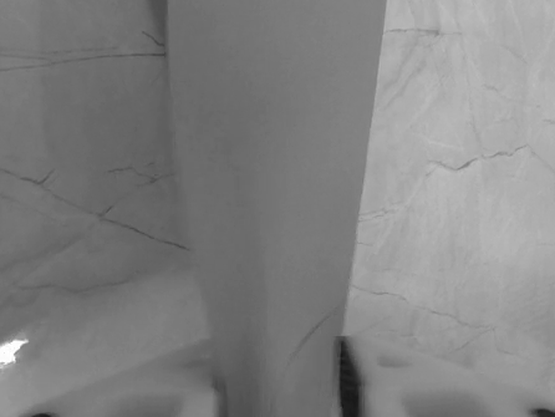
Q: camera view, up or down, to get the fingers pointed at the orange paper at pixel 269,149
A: up
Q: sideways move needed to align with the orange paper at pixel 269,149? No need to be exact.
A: 5mm left
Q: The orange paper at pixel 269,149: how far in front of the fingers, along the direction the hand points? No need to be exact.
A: 45mm
